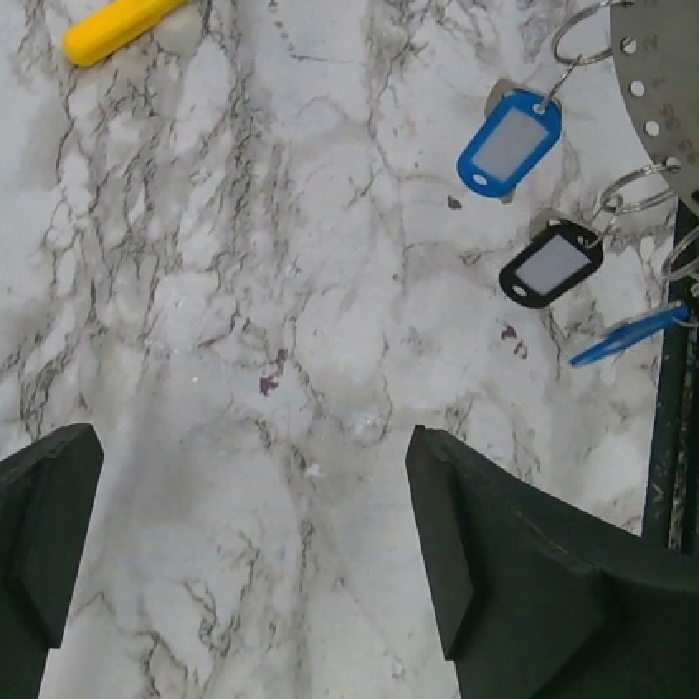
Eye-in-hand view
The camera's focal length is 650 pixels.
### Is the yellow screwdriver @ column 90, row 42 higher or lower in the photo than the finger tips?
Higher

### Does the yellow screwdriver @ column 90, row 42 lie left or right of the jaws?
Left

